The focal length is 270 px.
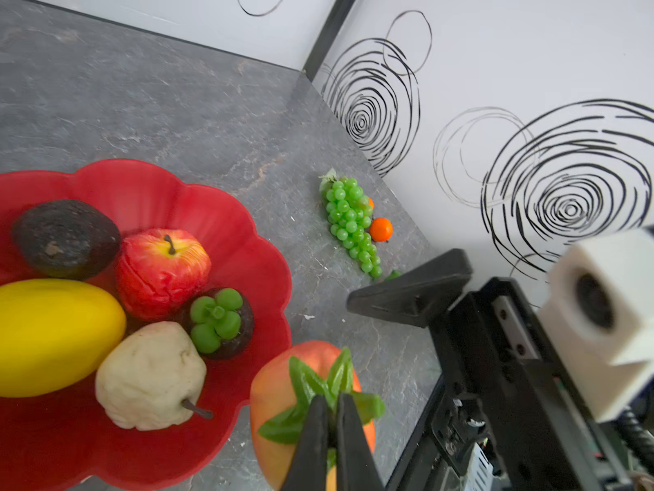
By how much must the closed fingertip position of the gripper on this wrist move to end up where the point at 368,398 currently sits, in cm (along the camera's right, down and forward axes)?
(1.5, 0.5, 1.5)

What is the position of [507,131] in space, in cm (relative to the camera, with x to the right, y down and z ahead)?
(37.1, -21.8, 55.5)

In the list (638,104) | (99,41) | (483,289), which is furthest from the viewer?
(638,104)

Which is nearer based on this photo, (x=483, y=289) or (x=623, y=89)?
(x=483, y=289)

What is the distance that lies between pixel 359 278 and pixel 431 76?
0.481 meters

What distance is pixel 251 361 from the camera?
10.02 inches

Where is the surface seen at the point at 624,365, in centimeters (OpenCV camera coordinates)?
(11.2, 4.2, 10.0)

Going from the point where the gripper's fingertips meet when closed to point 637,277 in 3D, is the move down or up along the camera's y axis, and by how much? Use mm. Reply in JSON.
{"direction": "up", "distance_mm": 43}

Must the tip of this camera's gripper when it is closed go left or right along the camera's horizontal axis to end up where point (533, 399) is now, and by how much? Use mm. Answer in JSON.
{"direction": "right", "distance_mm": 95}

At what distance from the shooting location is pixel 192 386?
0.175 metres

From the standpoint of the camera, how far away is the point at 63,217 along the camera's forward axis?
19.1 centimetres

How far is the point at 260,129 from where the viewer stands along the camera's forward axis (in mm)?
508

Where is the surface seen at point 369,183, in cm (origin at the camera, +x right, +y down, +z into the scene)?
(9.8, -13.1, 62.8)

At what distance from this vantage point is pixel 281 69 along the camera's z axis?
0.691m

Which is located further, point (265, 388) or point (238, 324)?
point (238, 324)

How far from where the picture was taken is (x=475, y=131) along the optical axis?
0.589 m

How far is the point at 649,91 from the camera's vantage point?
0.429 meters

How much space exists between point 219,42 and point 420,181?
21.12 inches

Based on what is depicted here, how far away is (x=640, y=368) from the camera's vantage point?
9.1cm

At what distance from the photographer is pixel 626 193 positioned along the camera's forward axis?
1.540 ft

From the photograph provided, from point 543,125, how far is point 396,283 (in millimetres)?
563

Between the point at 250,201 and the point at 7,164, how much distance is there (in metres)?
0.231

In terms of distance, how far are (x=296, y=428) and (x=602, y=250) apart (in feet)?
0.382

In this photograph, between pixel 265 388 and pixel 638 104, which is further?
pixel 638 104

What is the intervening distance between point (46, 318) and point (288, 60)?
755mm

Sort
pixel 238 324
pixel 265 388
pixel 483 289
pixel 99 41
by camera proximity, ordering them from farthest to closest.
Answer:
pixel 99 41, pixel 238 324, pixel 483 289, pixel 265 388

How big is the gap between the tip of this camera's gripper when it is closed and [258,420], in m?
0.041
